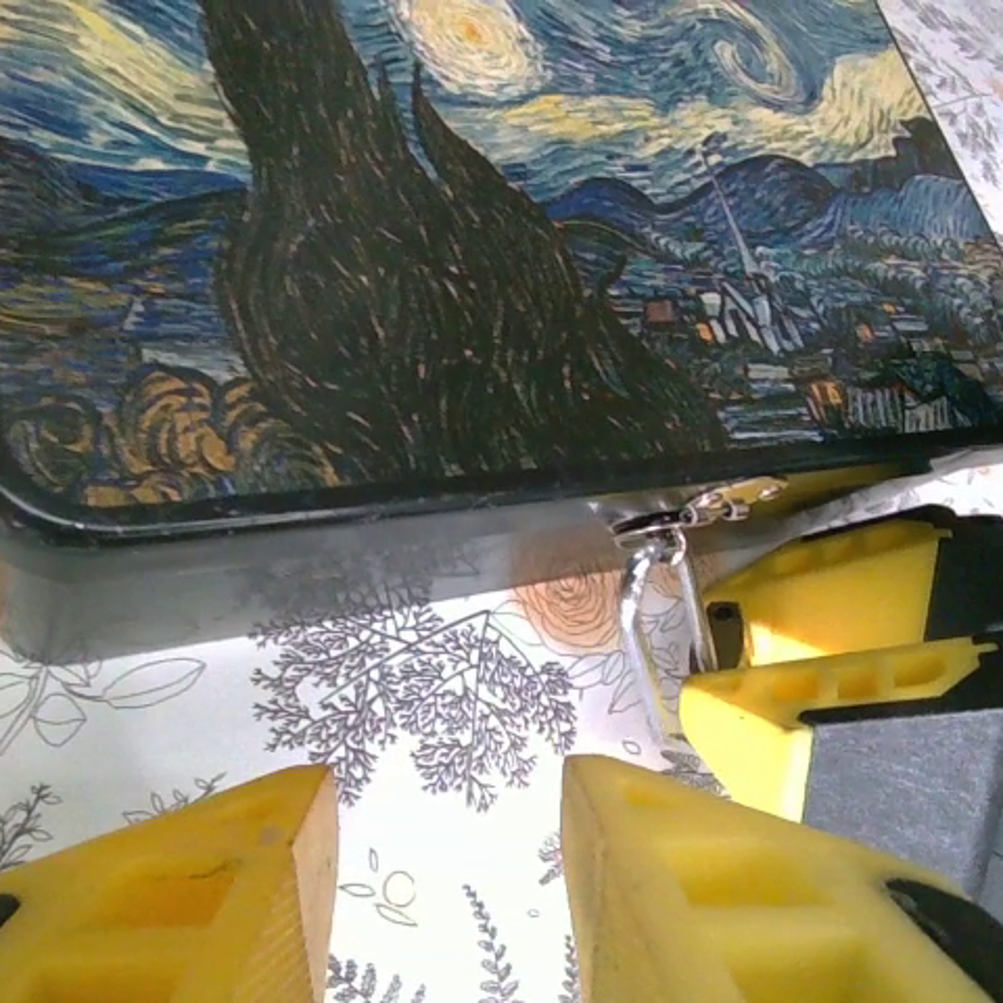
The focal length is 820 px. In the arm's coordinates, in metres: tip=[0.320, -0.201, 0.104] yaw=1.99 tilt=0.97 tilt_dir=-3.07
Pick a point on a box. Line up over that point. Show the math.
Box: pixel (389, 251)
Where the gripper would land: (430, 804)
Error right in the picture ≈ -0.008 m
Error up in the picture ≈ 0.079 m
Picture right, in the arm's axes = (cos(yaw), sin(yaw)) = (cos(1.99), sin(1.99)) = (-0.407, 0.913)
Picture up, in the arm's axes = (-sin(yaw), cos(yaw)) = (-0.913, -0.407)
Move = error right × picture right + error up × picture up = -0.008 × (-0.407, 0.913) + 0.079 × (-0.913, -0.407) = (-0.069, -0.039) m
New position = tip + move = (0.320, -0.201) + (-0.069, -0.039) = (0.251, -0.240) m
Length of the move = √((-0.069)² + (-0.039)²) = 0.079 m
Lined up before the move (within 0.02 m)? 0.079 ≥ 0.02, so no
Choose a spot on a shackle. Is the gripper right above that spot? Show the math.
Shackle: pixel (659, 630)
Where the gripper would land: (430, 804)
Error right in the picture ≈ 0.109 m
Error up in the picture ≈ 0.055 m
Picture right, in the arm's axes = (cos(yaw), sin(yaw)) = (cos(1.99), sin(1.99)) = (-0.407, 0.913)
Picture up, in the arm's axes = (-sin(yaw), cos(yaw)) = (-0.913, -0.407)
Move = error right × picture right + error up × picture up = 0.109 × (-0.407, 0.913) + 0.055 × (-0.913, -0.407) = (-0.095, 0.077) m
New position = tip + move = (0.320, -0.201) + (-0.095, 0.077) = (0.225, -0.124) m
Length of the move = √((-0.095)² + 0.077²) = 0.122 m
Lined up (within 0.02 m)? 0.122 ≥ 0.02, so no
